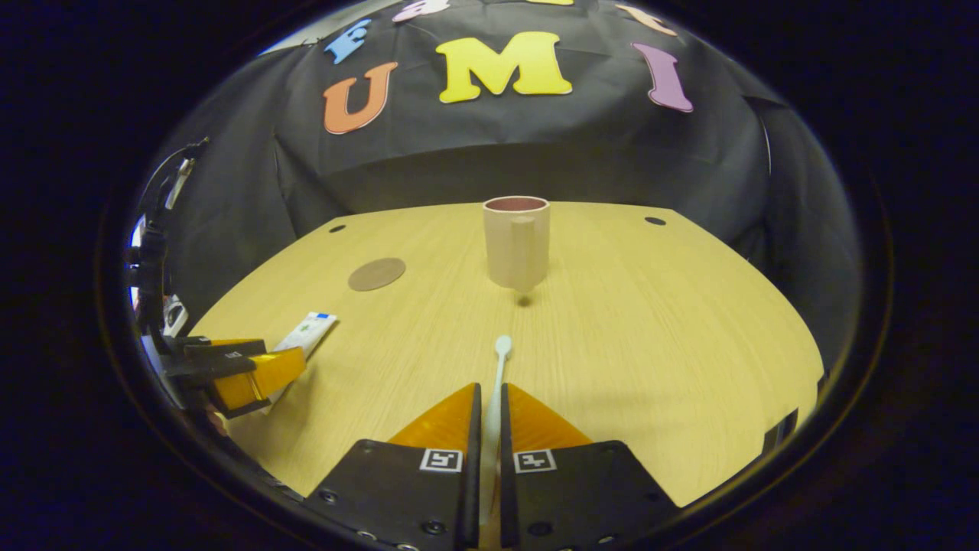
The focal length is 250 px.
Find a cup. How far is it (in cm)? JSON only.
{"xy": [522, 257], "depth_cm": 23.1}
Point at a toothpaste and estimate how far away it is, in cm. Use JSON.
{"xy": [304, 337], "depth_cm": 22.3}
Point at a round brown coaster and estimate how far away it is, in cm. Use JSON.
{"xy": [378, 272], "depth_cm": 36.4}
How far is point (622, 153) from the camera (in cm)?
47.9
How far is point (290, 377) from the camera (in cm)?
15.2
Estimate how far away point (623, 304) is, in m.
0.254
